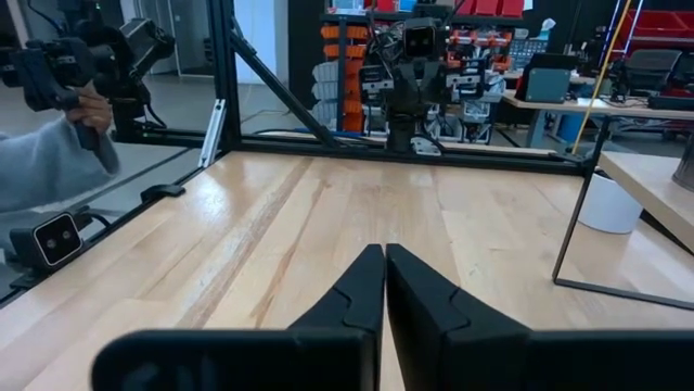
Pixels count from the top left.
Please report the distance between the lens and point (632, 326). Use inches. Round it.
13 inches

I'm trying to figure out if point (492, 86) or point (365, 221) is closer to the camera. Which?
point (365, 221)

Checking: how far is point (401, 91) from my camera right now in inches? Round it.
20 inches

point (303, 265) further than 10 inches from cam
yes

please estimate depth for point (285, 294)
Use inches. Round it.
13 inches

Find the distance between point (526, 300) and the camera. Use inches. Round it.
14 inches

